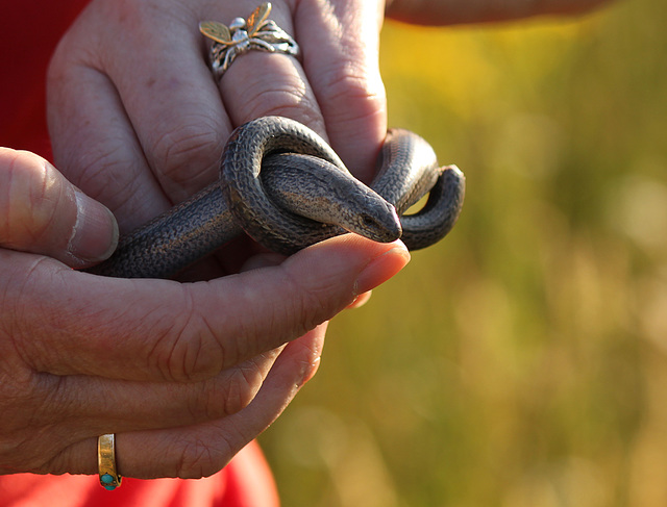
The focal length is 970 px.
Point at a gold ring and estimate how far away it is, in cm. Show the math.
Location: (107, 462)
Edge pixels: (105, 434), (110, 490)
Size in pixels = √((110 − 105)² + (490 − 434)²) = 56 px
Real size ≈ 1.3 cm
Depth = focal length × real size ÷ size in pixels = 970 × 1.3 ÷ 56 = 22.5 cm
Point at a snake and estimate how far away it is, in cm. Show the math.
Location: (295, 201)
Edge pixels: (85, 270), (461, 173)
Size in pixels = √((461 − 85)² + (270 − 173)²) = 388 px
Real size ≈ 8.3 cm
Depth = focal length × real size ÷ size in pixels = 970 × 8.3 ÷ 388 = 20.8 cm
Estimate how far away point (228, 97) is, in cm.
22.3
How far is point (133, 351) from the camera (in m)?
0.198
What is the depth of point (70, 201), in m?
0.200
